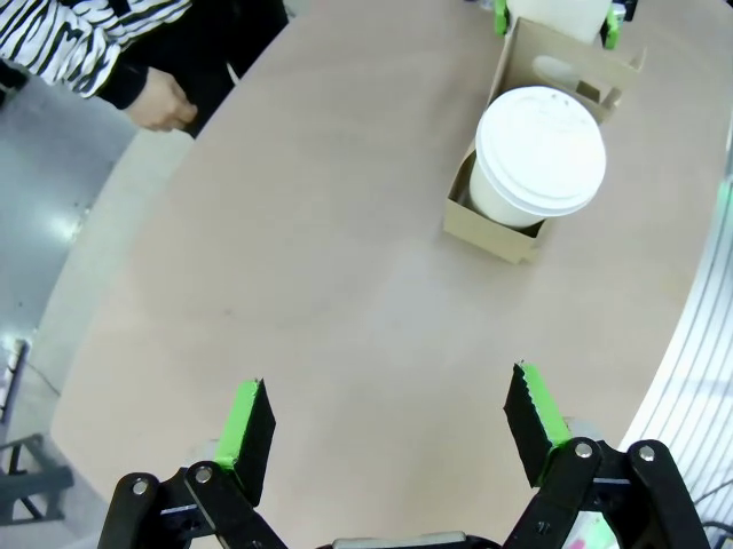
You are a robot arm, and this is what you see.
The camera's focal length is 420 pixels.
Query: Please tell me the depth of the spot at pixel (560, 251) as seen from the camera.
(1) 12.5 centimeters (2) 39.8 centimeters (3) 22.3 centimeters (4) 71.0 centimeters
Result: 2
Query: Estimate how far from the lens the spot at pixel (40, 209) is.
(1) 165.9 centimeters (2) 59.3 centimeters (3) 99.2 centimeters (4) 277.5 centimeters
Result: 1
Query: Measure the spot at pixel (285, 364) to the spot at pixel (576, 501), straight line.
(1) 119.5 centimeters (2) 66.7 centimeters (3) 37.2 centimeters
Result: 3
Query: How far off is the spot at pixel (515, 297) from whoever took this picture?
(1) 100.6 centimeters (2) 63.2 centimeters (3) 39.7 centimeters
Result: 3
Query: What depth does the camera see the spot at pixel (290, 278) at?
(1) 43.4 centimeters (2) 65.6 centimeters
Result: 1
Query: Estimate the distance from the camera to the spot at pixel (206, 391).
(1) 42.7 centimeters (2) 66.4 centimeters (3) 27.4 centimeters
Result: 1
